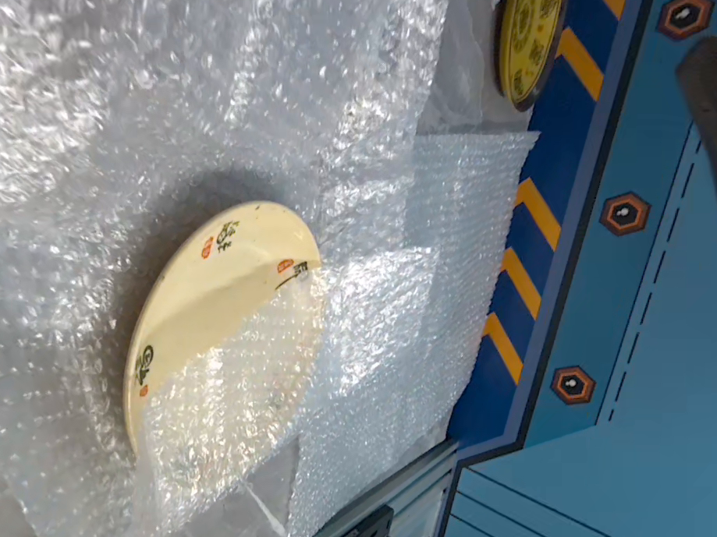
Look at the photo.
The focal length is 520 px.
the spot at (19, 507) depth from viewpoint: 19.0 cm.
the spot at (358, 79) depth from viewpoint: 31.3 cm.
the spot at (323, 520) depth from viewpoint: 45.0 cm.
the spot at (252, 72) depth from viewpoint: 25.5 cm.
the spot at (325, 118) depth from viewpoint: 31.5 cm.
